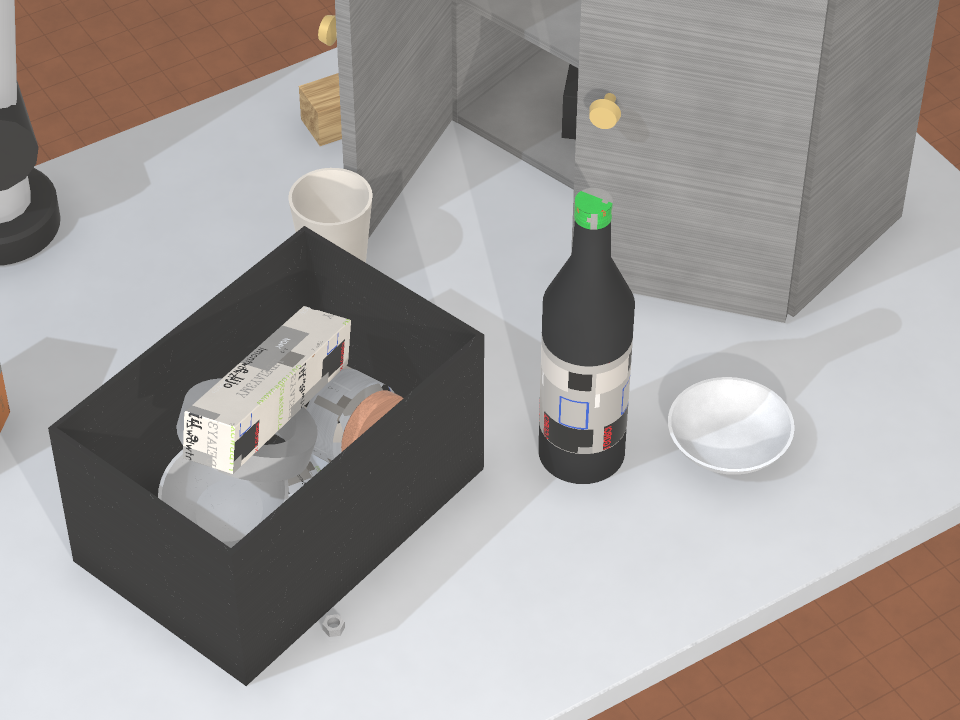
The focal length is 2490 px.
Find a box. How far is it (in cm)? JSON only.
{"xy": [266, 390], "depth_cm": 195.8}
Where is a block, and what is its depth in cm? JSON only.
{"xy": [322, 109], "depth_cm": 242.0}
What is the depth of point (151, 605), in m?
2.042
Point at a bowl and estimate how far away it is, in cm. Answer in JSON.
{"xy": [731, 425], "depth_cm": 219.7}
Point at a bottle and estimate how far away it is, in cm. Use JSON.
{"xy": [586, 353], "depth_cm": 203.5}
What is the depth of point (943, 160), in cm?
243.9
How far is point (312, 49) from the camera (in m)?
3.843
